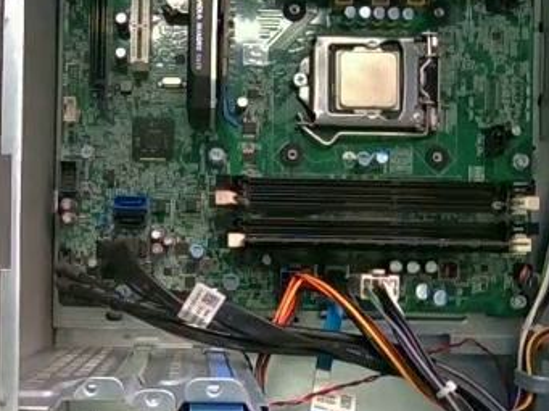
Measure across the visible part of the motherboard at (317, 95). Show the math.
True size ≈ 24.4 cm
Edge pixels: (60, 93), (535, 97)
Size in the image = sqrt((535 - 60)^2 + (97 - 93)^2) = 475 px
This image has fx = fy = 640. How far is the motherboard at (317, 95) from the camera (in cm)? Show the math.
Depth = focal length * true size / size in the image = 640 * 24.4 / 475 = 32.9 cm
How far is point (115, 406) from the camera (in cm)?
34.2
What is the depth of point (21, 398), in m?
0.19
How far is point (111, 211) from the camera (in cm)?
32.4
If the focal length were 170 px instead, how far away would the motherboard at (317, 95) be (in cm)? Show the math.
Depth = focal length * true size / size in the image = 170 * 24.4 / 475 = 8.7 cm
